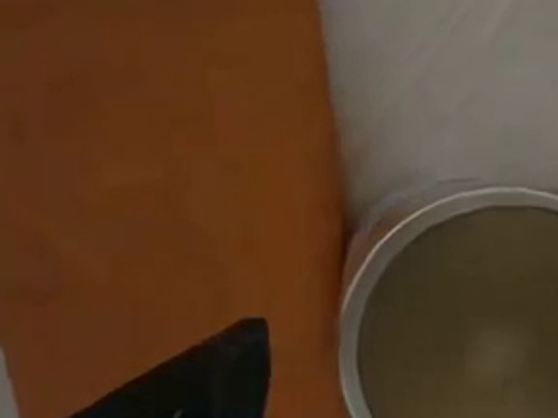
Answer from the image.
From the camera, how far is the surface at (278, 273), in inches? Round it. Looks like 8 in.
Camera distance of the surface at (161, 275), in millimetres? Somewhere near 208 mm.
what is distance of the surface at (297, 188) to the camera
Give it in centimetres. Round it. Depth: 20 cm.
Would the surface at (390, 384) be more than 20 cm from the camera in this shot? No.
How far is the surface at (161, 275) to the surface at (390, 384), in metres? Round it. Just about 0.11 m.
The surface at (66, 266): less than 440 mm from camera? Yes.
